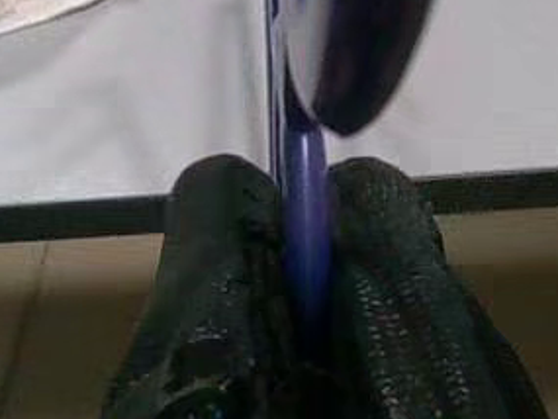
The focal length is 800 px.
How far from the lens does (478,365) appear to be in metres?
0.064

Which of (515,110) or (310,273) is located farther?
(515,110)

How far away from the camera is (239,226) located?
7.8 cm

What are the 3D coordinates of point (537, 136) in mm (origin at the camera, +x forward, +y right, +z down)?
(225, 72, -21)

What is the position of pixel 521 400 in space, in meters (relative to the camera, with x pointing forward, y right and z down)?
(0.065, 0.019, 0.015)

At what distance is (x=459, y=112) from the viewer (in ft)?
0.770

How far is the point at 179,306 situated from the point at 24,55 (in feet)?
0.765

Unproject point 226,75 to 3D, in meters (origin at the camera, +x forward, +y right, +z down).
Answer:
(0.259, -0.018, -0.044)

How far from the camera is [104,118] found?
0.248m

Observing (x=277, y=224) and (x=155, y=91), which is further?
(x=155, y=91)

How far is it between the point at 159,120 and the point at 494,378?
19.3cm

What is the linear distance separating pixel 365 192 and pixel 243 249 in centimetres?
1.7

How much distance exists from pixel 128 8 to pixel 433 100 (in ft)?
0.408

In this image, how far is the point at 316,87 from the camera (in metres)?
0.061

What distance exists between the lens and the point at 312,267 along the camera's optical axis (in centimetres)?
7.6

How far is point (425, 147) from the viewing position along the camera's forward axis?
22.5cm

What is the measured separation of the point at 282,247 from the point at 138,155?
0.531 feet

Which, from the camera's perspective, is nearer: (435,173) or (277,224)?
(277,224)

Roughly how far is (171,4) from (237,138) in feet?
0.277

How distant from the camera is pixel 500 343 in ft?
0.227

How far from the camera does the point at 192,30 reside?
0.279m
